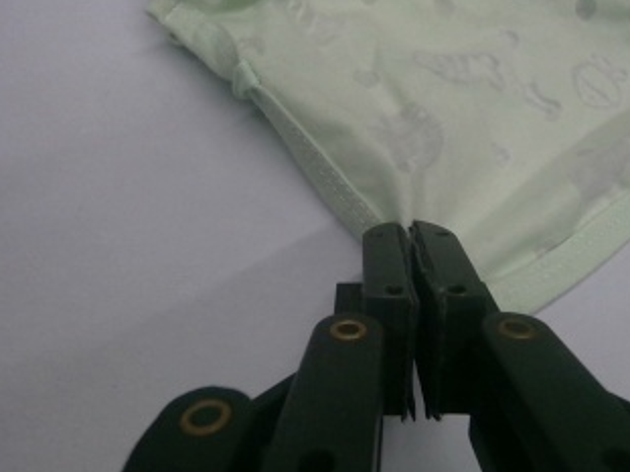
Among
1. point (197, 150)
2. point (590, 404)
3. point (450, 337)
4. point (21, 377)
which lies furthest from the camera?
point (197, 150)

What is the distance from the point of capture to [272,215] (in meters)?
0.118

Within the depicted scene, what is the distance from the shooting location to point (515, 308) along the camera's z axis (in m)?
0.096

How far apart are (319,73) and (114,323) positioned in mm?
78

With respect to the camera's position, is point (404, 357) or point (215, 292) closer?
point (404, 357)

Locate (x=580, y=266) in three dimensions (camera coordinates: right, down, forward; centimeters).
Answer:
(6.9, 0.8, 10.8)

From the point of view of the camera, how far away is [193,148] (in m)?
0.125

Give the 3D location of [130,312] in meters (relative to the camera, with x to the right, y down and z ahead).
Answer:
(-0.042, 0.018, 0.105)

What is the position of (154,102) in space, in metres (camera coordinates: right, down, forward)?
(-0.045, -0.038, 0.131)

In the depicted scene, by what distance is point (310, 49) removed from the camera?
0.404 ft

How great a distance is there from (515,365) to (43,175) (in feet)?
0.386

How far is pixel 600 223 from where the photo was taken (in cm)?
11.5

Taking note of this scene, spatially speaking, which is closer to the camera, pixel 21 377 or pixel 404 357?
pixel 404 357

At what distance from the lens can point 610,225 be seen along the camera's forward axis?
116mm

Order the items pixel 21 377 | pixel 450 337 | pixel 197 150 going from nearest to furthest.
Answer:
pixel 450 337 < pixel 21 377 < pixel 197 150

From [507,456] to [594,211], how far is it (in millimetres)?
86

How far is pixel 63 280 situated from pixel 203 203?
1.42 inches

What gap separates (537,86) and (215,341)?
0.132 meters

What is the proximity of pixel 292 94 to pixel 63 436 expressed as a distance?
87 millimetres

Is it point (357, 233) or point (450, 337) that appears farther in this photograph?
point (357, 233)

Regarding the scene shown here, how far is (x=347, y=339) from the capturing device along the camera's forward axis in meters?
0.067

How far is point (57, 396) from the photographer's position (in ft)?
0.315

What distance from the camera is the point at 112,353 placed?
0.101 meters
